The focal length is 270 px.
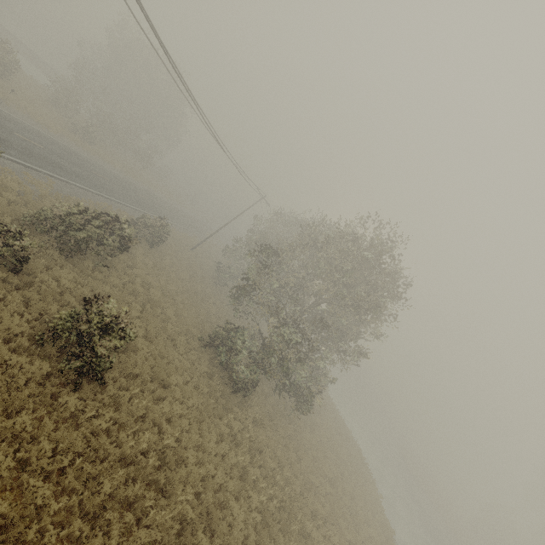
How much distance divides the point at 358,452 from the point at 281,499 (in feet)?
67.3

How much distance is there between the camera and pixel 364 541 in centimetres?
1812

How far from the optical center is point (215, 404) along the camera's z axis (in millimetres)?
14992

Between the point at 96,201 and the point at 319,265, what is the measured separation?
1946 cm

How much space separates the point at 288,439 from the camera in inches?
750

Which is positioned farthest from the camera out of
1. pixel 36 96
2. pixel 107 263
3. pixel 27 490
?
pixel 36 96

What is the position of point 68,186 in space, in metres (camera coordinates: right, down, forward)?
(-15.62, -6.62, 20.88)

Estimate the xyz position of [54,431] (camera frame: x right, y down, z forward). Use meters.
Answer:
(-6.68, 4.86, 8.34)

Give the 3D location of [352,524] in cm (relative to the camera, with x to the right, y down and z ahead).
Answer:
(517, 1635, 1770)

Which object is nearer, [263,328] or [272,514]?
[272,514]

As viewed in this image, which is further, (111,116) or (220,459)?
(111,116)

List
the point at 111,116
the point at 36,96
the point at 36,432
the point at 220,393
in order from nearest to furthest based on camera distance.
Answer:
the point at 36,432, the point at 220,393, the point at 36,96, the point at 111,116

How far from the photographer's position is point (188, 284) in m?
26.0

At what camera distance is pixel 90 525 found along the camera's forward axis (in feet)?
24.3

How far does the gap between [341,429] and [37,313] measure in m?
31.7

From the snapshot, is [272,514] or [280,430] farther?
[280,430]

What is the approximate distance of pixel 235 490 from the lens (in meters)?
11.8

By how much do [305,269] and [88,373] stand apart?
15367 millimetres
